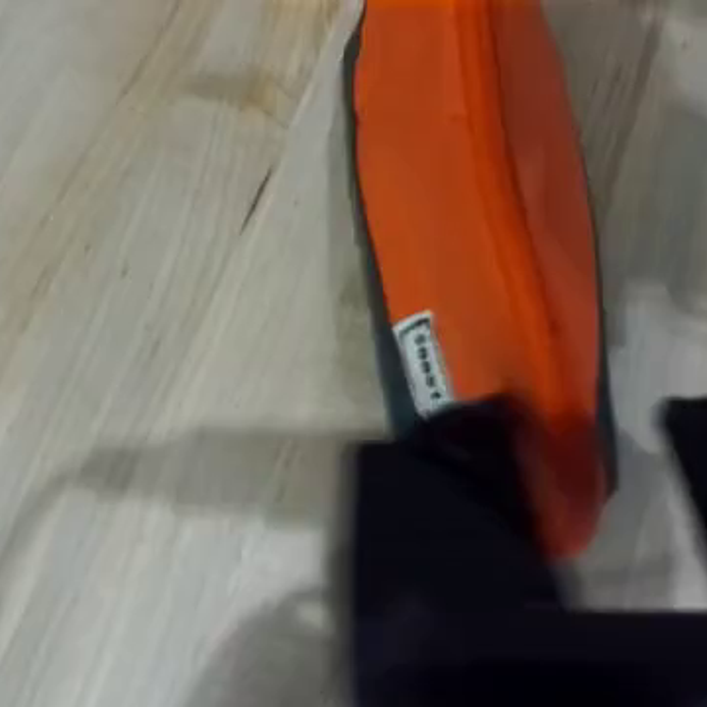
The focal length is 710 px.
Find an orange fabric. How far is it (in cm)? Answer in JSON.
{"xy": [466, 144], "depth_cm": 20.4}
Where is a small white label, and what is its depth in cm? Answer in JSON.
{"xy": [415, 330], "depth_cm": 22.8}
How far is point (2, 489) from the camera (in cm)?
24.8
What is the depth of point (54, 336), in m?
0.262
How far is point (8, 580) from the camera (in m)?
0.241
